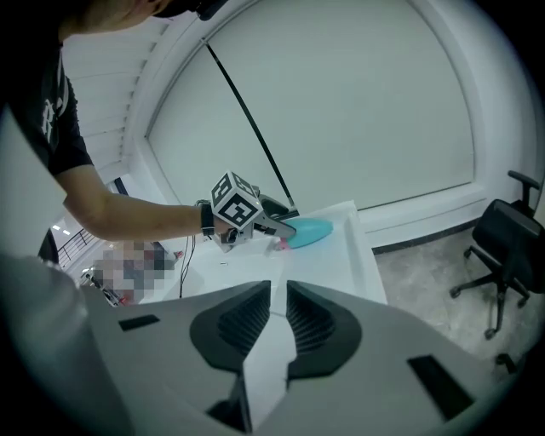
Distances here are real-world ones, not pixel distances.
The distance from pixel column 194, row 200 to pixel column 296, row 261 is 188.6 cm.
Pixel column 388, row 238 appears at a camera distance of 73.5 cm.
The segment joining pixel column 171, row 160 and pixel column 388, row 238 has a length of 257.4 cm.
